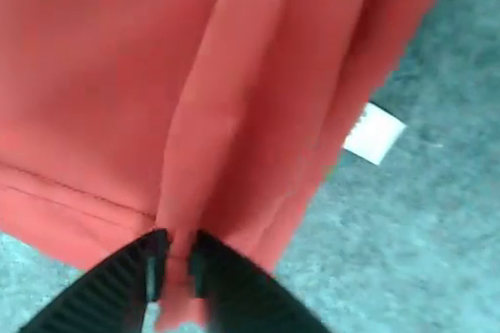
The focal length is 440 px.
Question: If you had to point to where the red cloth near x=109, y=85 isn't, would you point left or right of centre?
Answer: right

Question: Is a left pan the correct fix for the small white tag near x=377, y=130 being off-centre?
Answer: no

